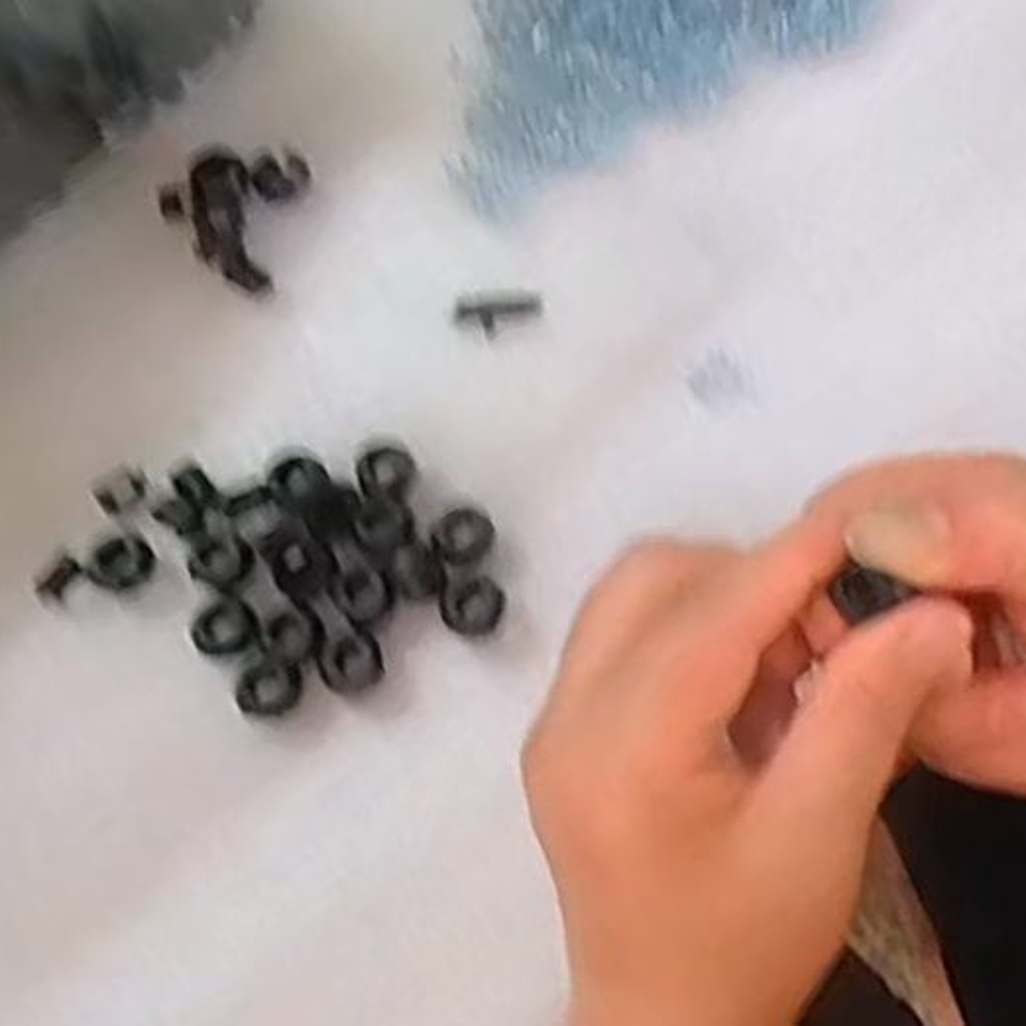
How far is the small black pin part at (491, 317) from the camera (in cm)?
40.2
